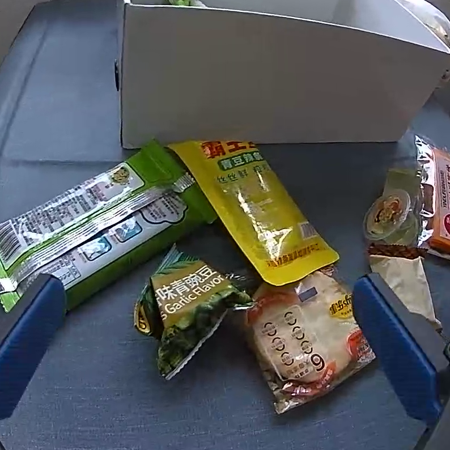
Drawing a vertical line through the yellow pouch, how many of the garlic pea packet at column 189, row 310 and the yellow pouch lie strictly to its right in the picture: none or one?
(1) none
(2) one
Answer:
(1)
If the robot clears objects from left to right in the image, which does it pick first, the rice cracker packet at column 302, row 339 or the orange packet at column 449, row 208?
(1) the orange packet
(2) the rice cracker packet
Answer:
(2)
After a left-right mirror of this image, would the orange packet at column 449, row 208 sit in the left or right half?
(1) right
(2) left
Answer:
(2)
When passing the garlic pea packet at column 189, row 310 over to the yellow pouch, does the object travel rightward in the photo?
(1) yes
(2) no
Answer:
(1)
